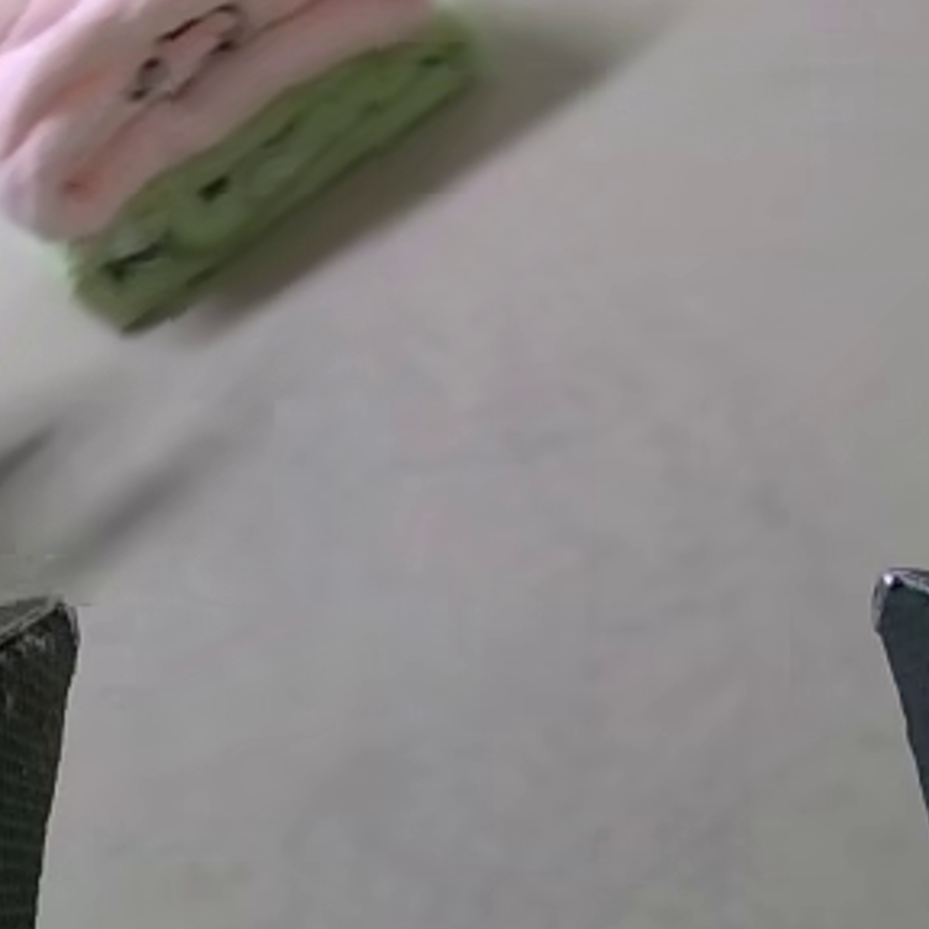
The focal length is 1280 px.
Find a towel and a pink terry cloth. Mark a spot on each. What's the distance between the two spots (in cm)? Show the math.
Towel: at (201, 214), depth ≈ 43.1 cm
Pink terry cloth: at (124, 20), depth ≈ 38.2 cm
Offset in the image plane ≈ 4.9 cm
Depth offset = 43.1 − 38.2 = 4.9 cm
Total distance = √(offset in the image plane² + depth offset²) = √(4.9² + 4.9²) = 6.9 cm
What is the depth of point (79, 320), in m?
0.47
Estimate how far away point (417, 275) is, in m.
0.37
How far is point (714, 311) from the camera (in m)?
0.29
